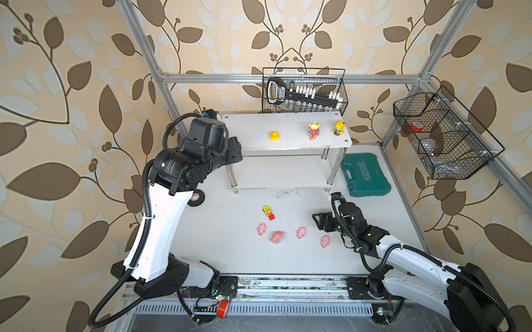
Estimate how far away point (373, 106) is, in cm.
105.9
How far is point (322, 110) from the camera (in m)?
0.888
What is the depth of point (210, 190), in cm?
100.9
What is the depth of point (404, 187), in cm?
107.4
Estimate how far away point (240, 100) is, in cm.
102.6
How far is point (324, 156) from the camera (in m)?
1.049
